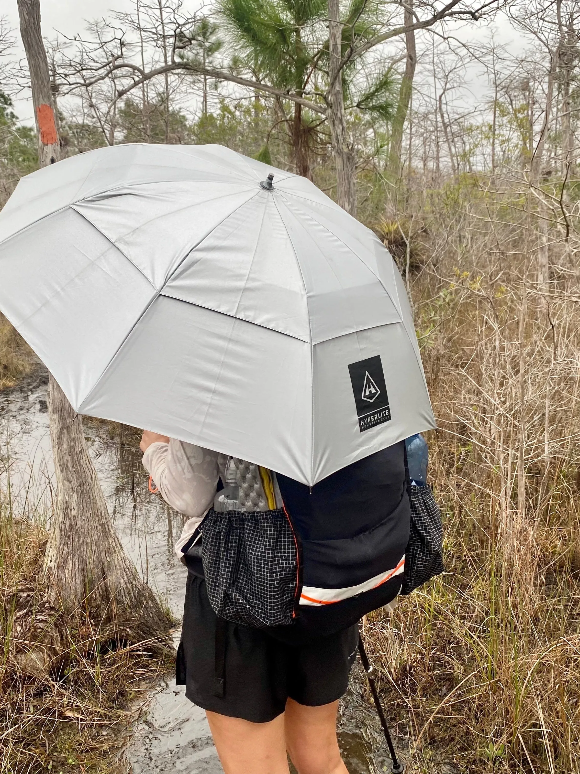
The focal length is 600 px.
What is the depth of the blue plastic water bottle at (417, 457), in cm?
135.4
